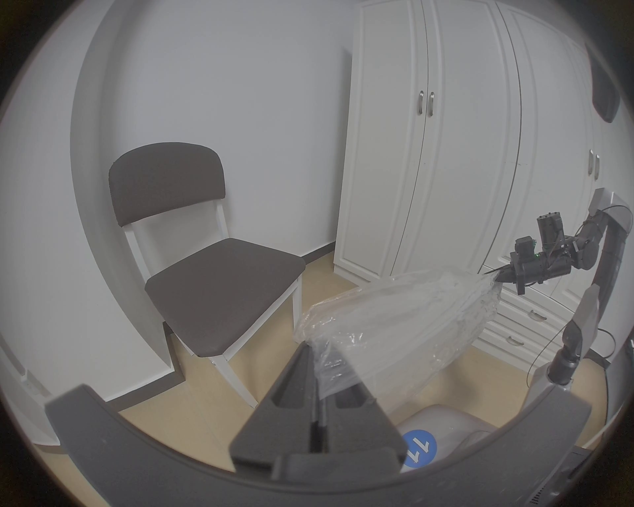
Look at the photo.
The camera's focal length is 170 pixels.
### which is deeper the point at column 262, row 193 or the point at column 338, row 264
point at column 338, row 264

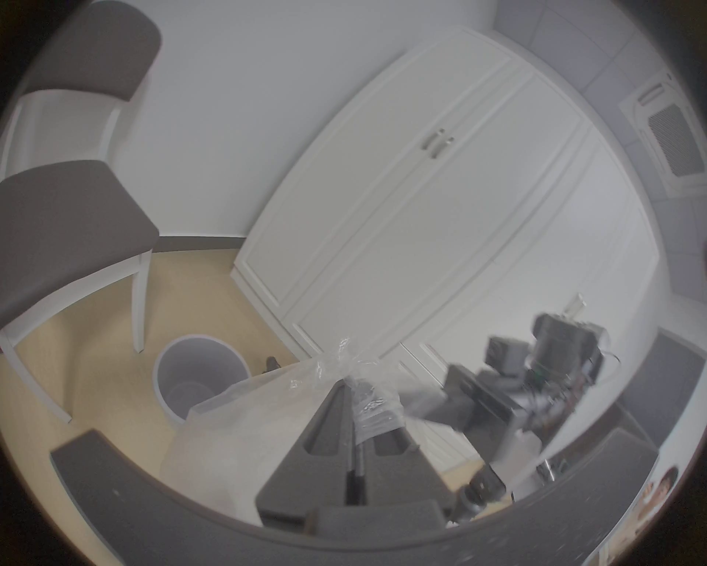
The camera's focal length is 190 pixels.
### which is deeper the point at column 472, row 171 or the point at column 279, row 322
point at column 279, row 322

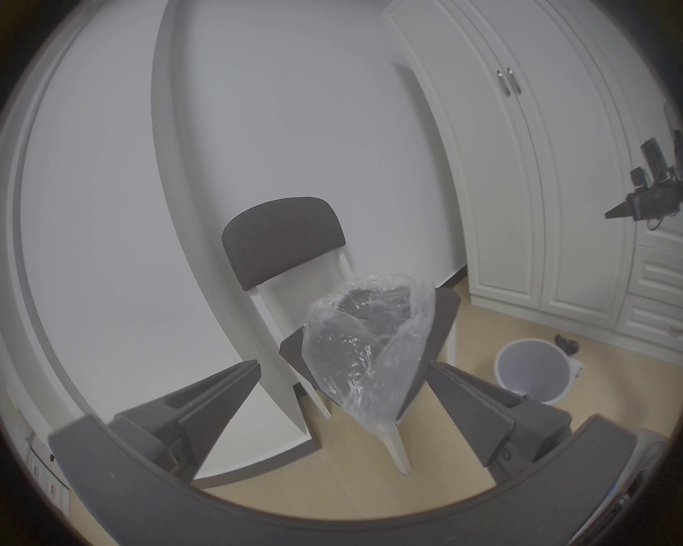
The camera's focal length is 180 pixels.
### which is deeper the point at column 211, row 290 or the point at column 456, row 221
point at column 456, row 221

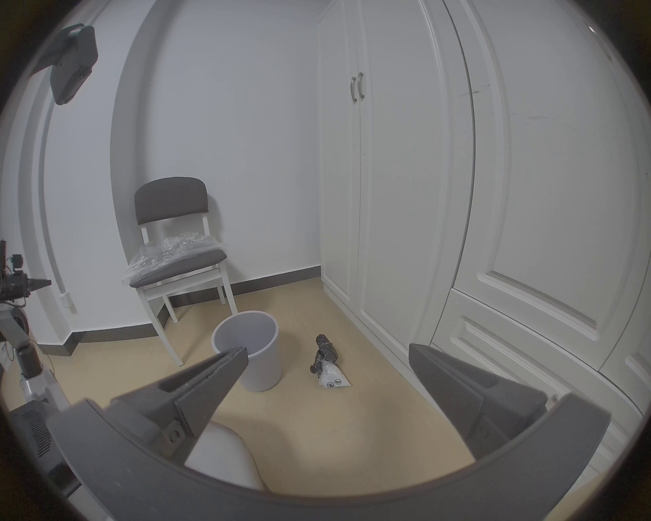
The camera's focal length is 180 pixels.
### which is deeper the point at column 371, row 234 or the point at column 213, row 213
point at column 213, row 213

